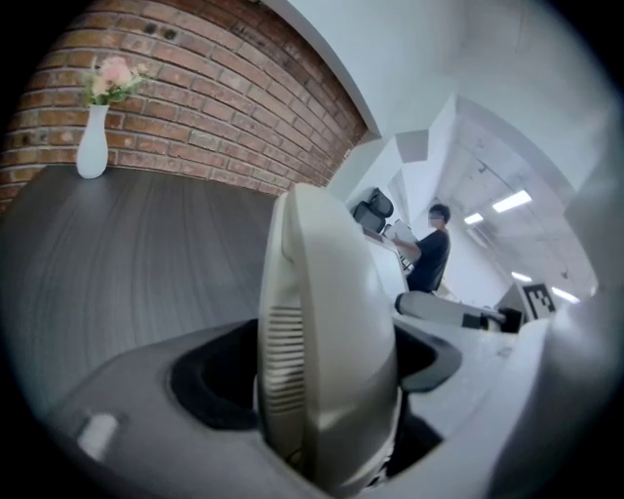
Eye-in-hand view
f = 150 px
### Which is at a greater distance from the camera, the spot at pixel (265, 211) or the spot at pixel (417, 190)?
spot at pixel (417, 190)

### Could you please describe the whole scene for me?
A wide-angle camera looks over a pale, rounded object with slatted vents, held between dark gripper pads above a dark grey surface. A white vase of pink and pale flowers stands near a brick wall on the left. On the right, a person in dark clothing is in a bright room with ceiling lights.

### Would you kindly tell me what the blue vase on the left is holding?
The vase is actually white, and it holds pink and pale flowers with some greenery.

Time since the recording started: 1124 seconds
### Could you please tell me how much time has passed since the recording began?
1124 seconds

### Give an estimate of the distance between the point at (322, 352) and the spot at pixel (265, 211). Give it in millimeters. Digits only.
604

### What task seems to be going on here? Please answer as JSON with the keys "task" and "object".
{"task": "holding or moving an object with a gripper", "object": "pale rounded object with slatted vents"}

### Which has the larger depth value, the spot at pixel (206, 202) or the spot at pixel (197, 257)?
spot at pixel (206, 202)

### Would the point at (322, 352) be more than 70mm from the camera in this shot?
No.

